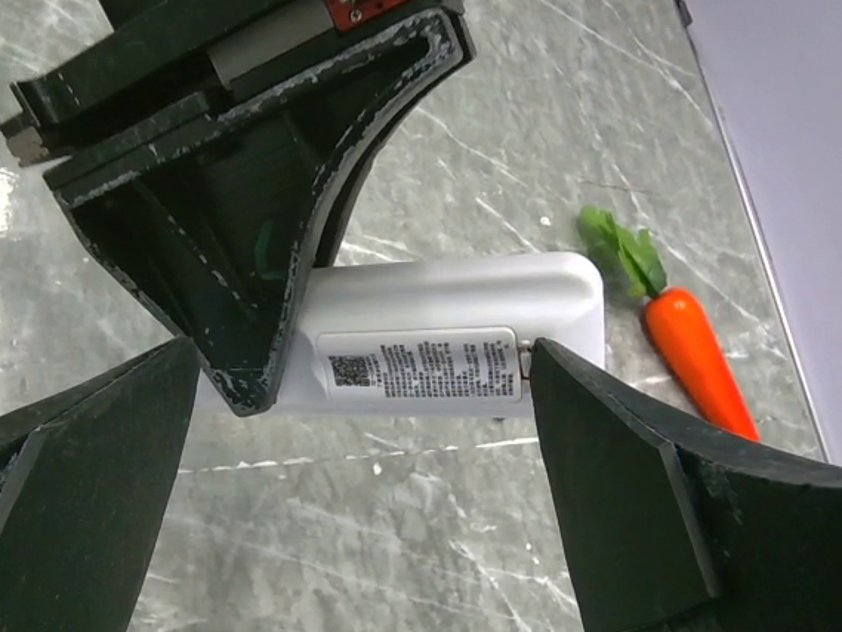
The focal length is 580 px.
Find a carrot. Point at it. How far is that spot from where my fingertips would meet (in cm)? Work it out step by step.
Where the fingertips would meet: at (358, 354), depth ~ 14.9 cm
Carrot: at (675, 321), depth ~ 47.5 cm
Ahead = object depth - fingertip depth = 47.5 - 14.9 = 32.6 cm
Right of the fingertips ~ 24.9 cm
Down from the fingertips ~ 1.4 cm
Distance = sqrt(ahead**2 + right**2 + down**2) = sqrt(32.6**2 + 24.9**2 + 1.4**2) = 41.0 cm
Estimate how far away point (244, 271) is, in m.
0.153
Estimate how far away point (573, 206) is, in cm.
51.8
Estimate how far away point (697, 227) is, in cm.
57.9
